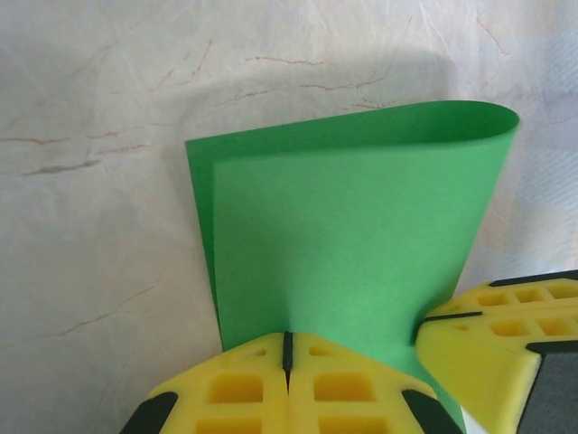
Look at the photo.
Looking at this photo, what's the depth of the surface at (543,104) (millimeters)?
roughly 166 millimeters
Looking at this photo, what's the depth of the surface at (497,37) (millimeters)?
roughly 126 millimeters
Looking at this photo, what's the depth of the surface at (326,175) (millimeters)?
roughly 85 millimeters
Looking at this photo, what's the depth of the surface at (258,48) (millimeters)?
roughly 71 millimeters
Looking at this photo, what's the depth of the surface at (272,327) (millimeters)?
roughly 90 millimeters
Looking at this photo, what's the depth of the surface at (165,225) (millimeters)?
roughly 67 millimeters
